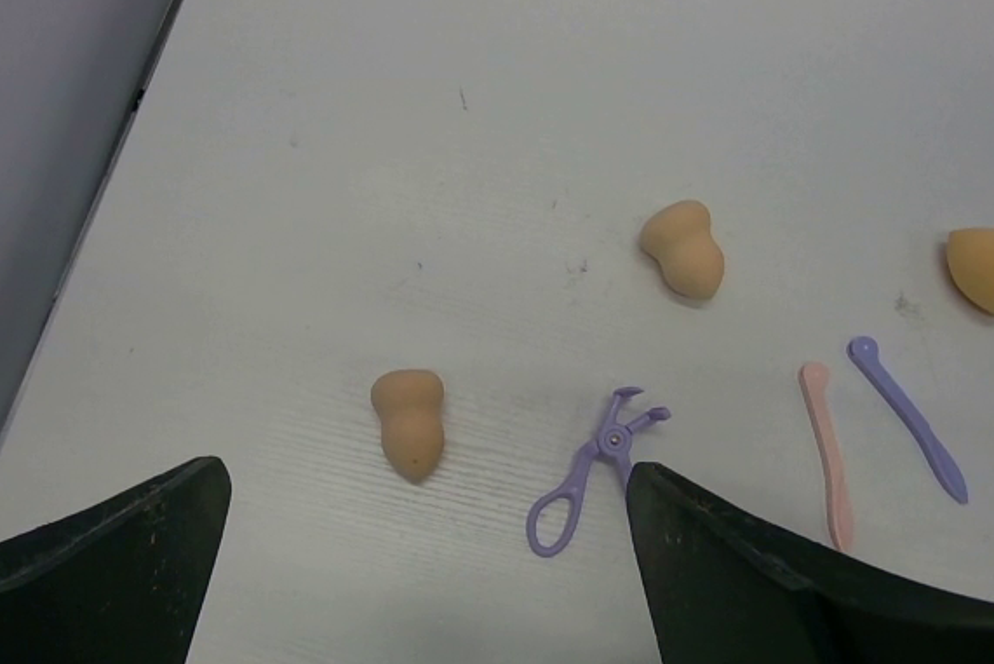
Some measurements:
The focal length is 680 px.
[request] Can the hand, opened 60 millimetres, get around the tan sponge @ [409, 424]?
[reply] yes
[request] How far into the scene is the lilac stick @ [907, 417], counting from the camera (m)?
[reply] 0.376 metres from the camera.
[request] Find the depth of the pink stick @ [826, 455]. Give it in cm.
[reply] It's 37.0 centimetres away.
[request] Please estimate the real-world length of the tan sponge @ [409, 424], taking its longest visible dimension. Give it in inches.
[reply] I'd guess 2.2 inches.
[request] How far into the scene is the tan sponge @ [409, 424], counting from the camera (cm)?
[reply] It's 34.1 centimetres away.
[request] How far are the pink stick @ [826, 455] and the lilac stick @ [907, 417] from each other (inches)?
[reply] Roughly 2.2 inches.
